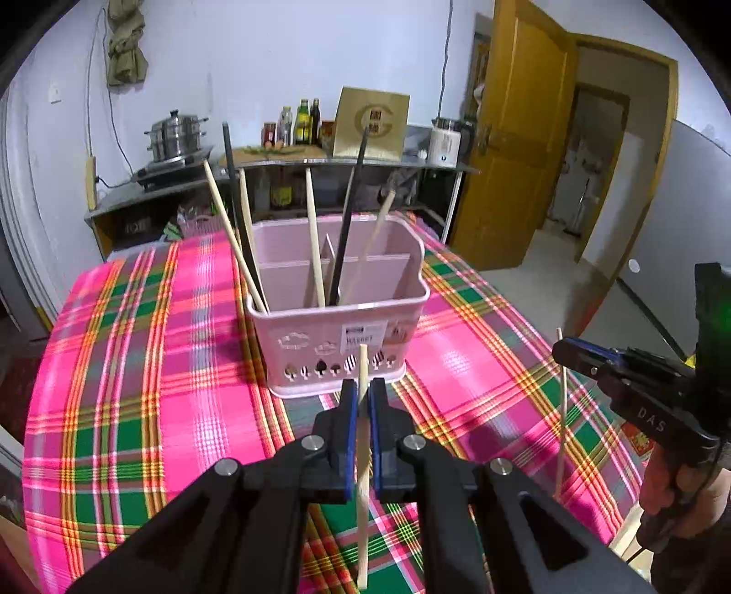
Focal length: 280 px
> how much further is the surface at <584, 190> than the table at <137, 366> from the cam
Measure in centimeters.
The surface at <584, 190> is farther from the camera than the table at <137, 366> by 249.1 centimetres.
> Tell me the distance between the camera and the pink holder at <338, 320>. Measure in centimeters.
The distance between the lens and the pink holder at <338, 320> is 21.6 centimetres.
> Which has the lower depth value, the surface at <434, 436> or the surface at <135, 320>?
The surface at <434, 436> and the surface at <135, 320> differ in depth, and the closer of them is the surface at <434, 436>.
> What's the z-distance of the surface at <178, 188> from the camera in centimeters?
The surface at <178, 188> sits 81.8 centimetres from the camera.
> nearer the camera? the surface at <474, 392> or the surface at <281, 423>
Checking the surface at <474, 392> against the surface at <281, 423>, the one with less depth is the surface at <281, 423>.
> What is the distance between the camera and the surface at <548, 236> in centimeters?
The depth of the surface at <548, 236> is 274.4 centimetres.
